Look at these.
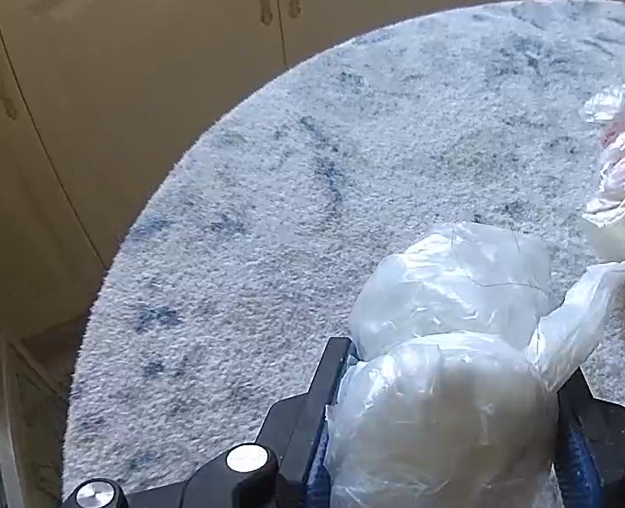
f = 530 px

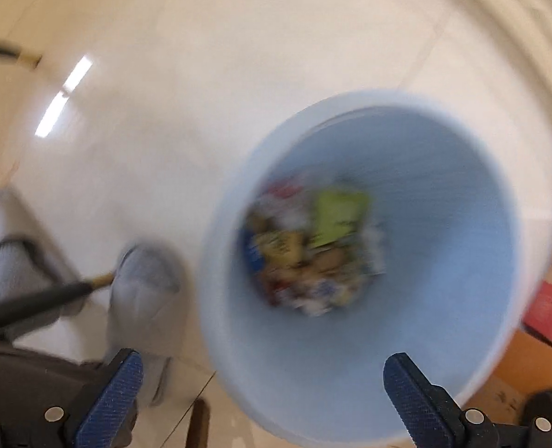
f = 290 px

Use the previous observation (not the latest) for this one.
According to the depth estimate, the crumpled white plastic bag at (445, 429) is 3.6 inches from the camera.
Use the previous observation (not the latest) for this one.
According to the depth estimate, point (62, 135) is 29.7 inches from the camera.
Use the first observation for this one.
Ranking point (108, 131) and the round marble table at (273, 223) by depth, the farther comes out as point (108, 131).
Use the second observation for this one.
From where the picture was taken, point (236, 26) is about 16.3 inches away.
